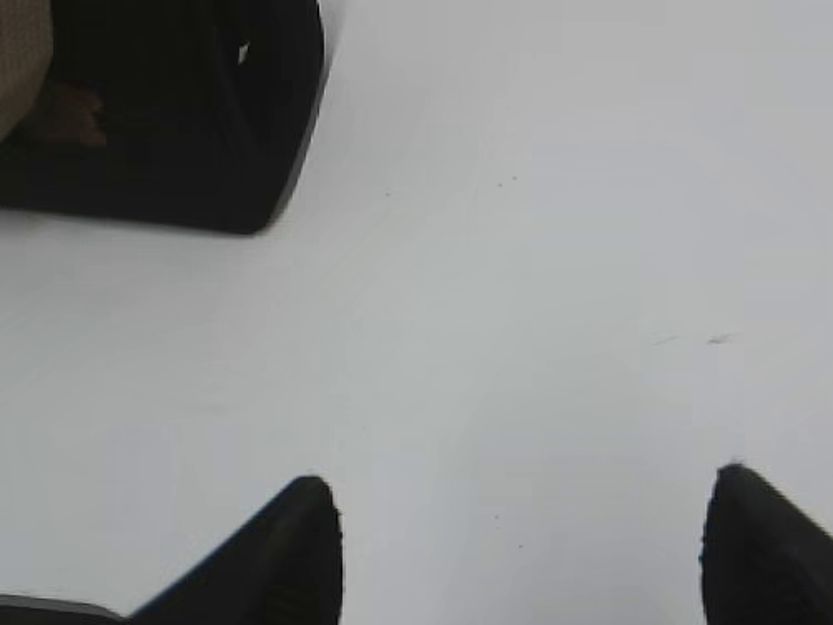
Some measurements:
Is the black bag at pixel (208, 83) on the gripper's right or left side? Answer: Left.
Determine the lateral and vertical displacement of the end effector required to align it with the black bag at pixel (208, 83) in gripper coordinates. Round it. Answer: Left 13 centimeters and up 4 centimeters.
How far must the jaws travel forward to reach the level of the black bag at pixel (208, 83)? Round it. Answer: 28 centimeters.
